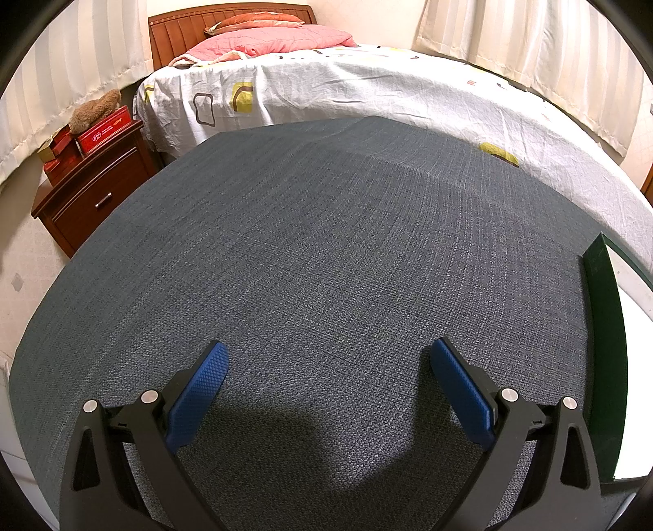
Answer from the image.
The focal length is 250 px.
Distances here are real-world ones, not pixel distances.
Input: Work out how far the spot at (316, 486) is from the spot at (529, 186).
Output: Around 38 centimetres.
Input: which of the spot at (136, 352) and the spot at (415, 147) does the camera see from farther away
Output: The spot at (415, 147).
Input: Check: the spot at (316, 486) nearer than 5 centimetres to camera?
Output: No.
Input: Work out whether the spot at (529, 186) or the spot at (223, 99) is the more distant one.
Output: The spot at (223, 99).
Input: Find out if the spot at (390, 291) is farther than 20 centimetres from the camera
Output: No.
Input: Distance of the spot at (276, 466) from the lens?
Output: Around 8 centimetres.
